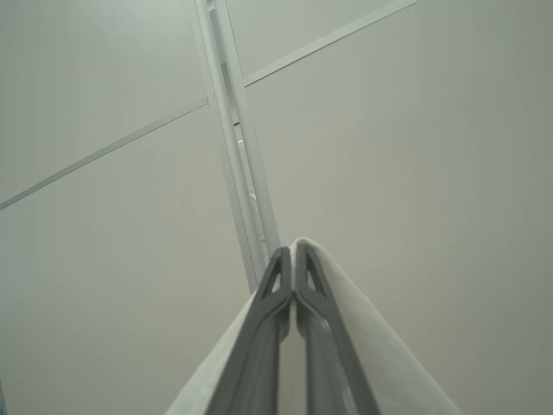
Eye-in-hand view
1. Between the surface at (14, 282) and the metal post at (223, 115), which is nearer the lens?
The metal post at (223, 115) is closest.
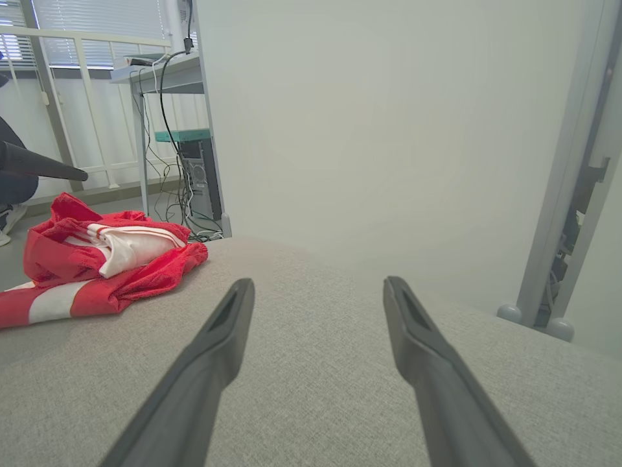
2. Between the surface at (329, 156) and the surface at (197, 376), which is nearer the lens?
The surface at (197, 376) is closest.
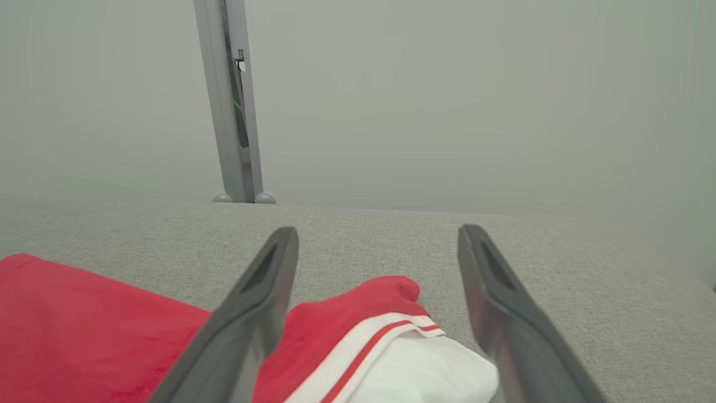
3. Between the surface at (260, 334) and the white cloth at (414, 387), which is nearer the lens?
The surface at (260, 334) is closest.
